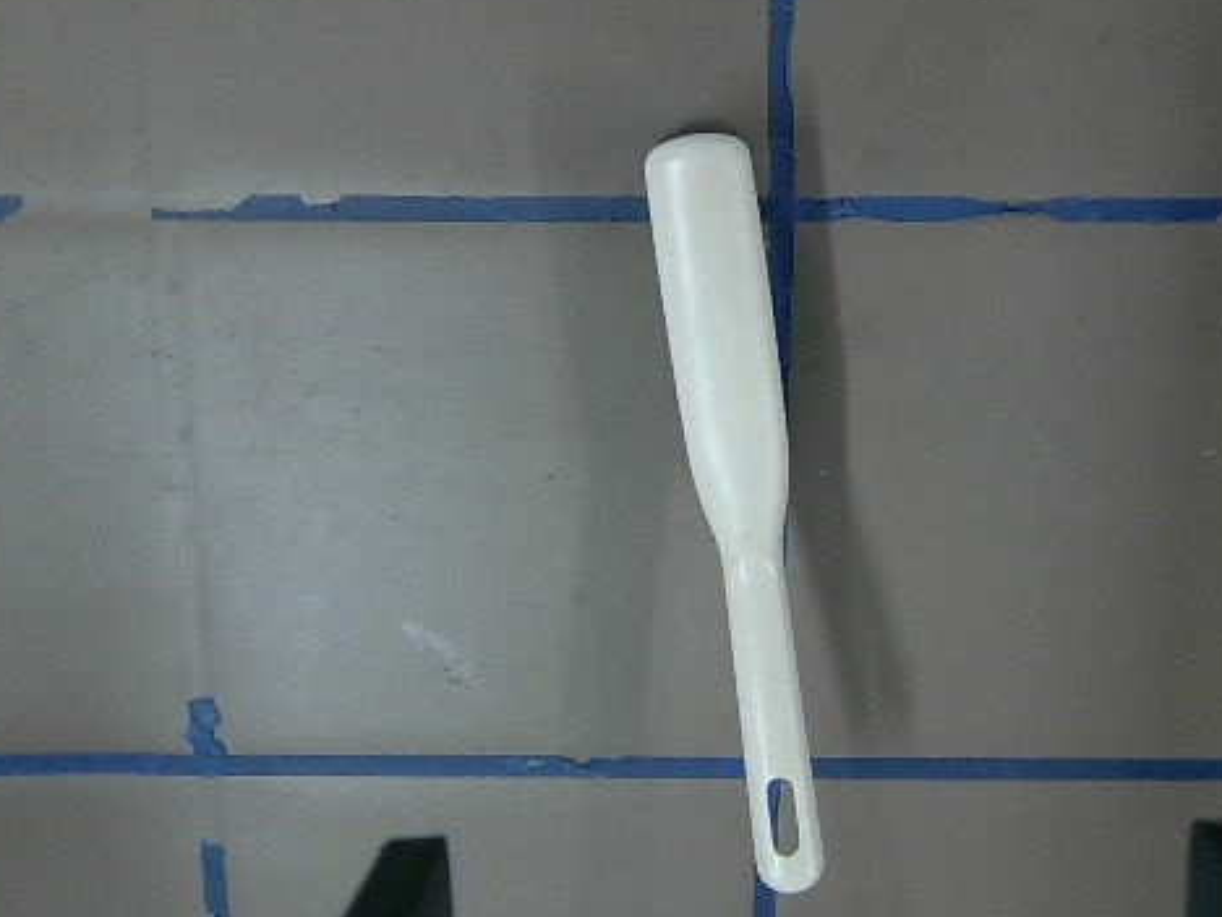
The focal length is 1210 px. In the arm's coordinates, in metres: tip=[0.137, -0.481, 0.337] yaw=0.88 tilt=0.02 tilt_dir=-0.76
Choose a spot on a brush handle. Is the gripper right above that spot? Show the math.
Brush handle: at (701, 186)
Spot straight below the gripper: (755, 474)
Offset right in the picture ≈ -0.017 m
Offset up in the picture ≈ 0.105 m
Picture right, in the arm's axes = (cos(yaw), sin(yaw)) = (cos(0.88), sin(0.88)) = (0.637, 0.771)
Picture up, in the arm's axes = (-sin(yaw), cos(yaw)) = (-0.771, 0.637)
Move = offset right · picture right + offset up · picture up = -0.017 · (0.637, 0.771) + 0.105 · (-0.771, 0.637) = (-0.092, 0.054) m
Goal = tip + move = (0.137, -0.481) + (-0.092, 0.054) = (0.045, -0.427) m
Length of the move = √((-0.092)² + 0.054²) = 0.107 m
Lined up (within 0.02 m)? 0.107 ≥ 0.02, so no
